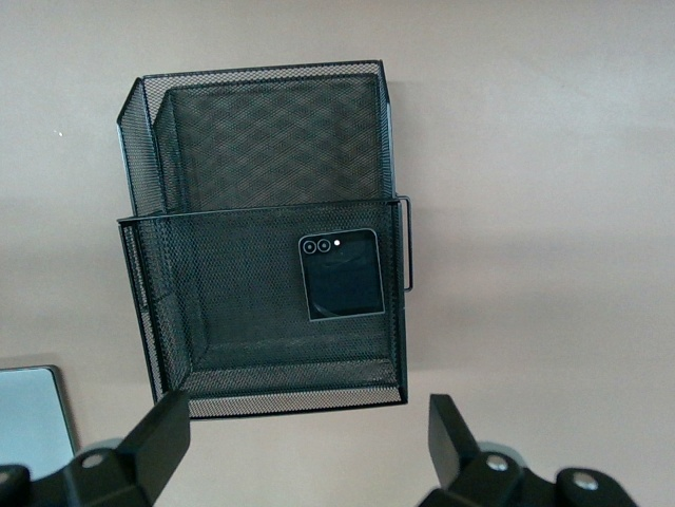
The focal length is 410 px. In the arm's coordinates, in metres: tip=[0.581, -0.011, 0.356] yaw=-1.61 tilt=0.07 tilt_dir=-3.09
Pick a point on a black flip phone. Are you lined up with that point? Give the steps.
Black flip phone: pixel (340, 273)
Going straight down, the gripper lands at: (324, 277)
Gap right in the image ≈ 0.015 m
Gap up in the image ≈ 0.005 m
Image right, in the arm's axes = (cos(yaw), sin(yaw)) = (cos(-1.61), sin(-1.61)) = (-0.039, -0.999)
Image up, in the arm's axes = (-sin(yaw), cos(yaw)) = (0.999, -0.039)
Move = gap right × image right + gap up × image up = 0.015 × (-0.039, -0.999) + 0.005 × (0.999, -0.039) = (0.004, -0.015) m
Target = tip + move = (0.581, -0.011) + (0.004, -0.015) = (0.585, -0.026) m
Length of the move = √(0.004² + (-0.015)²) = 0.016 m
Lined up (within 0.02 m)? 0.016 < 0.02, so yes
